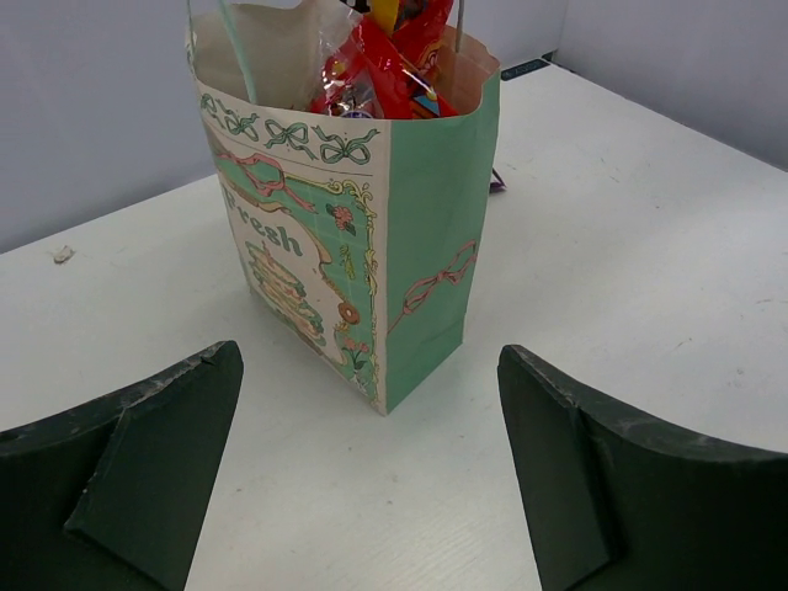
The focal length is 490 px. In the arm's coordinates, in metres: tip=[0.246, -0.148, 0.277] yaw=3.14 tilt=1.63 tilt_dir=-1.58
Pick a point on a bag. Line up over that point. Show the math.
Bag: pixel (357, 214)
Spot straight below the gripper: (389, 574)
Error right in the image ≈ -0.011 m
Error up in the image ≈ 0.132 m
Image right, in the arm's axes = (cos(yaw), sin(yaw)) = (cos(3.14), sin(3.14)) = (-1.000, 0.002)
Image up, in the arm's axes = (-sin(yaw), cos(yaw)) = (-0.002, -1.000)
Move = error right × image right + error up × image up = -0.011 × (-1.000, 0.002) + 0.132 × (-0.002, -1.000) = (0.011, -0.132) m
Target = tip + move = (0.246, -0.148) + (0.011, -0.132) = (0.257, -0.280) m
Distance to move = √(0.011² + (-0.132)²) = 0.132 m
Lined up to begin with (within 0.02 m)? 0.132 ≥ 0.02, so no
